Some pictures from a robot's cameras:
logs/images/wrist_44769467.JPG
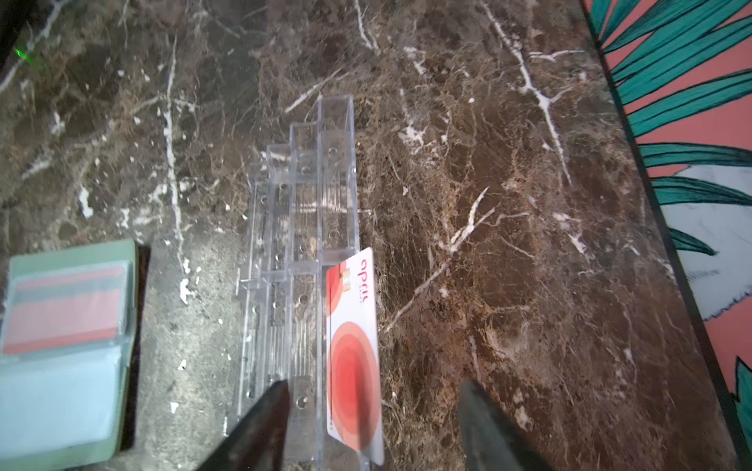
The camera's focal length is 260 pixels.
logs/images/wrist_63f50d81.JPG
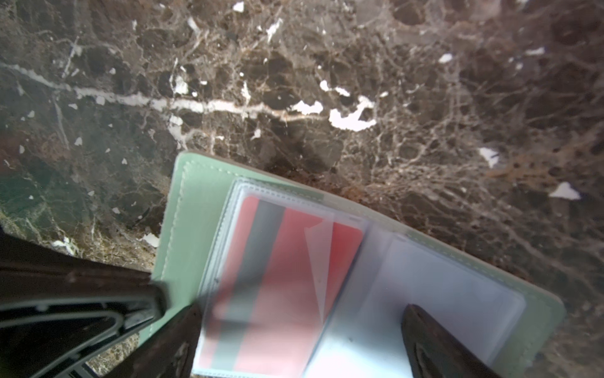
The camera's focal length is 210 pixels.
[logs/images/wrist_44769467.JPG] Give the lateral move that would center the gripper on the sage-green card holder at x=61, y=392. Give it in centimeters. left 23.6 cm
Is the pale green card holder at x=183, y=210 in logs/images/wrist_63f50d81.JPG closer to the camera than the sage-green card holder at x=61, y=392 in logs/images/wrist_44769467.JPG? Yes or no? yes
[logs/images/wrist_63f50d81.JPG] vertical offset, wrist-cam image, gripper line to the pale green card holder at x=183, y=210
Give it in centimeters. up 4.2 cm
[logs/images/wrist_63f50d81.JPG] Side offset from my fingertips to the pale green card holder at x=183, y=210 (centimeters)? left 4.8 cm
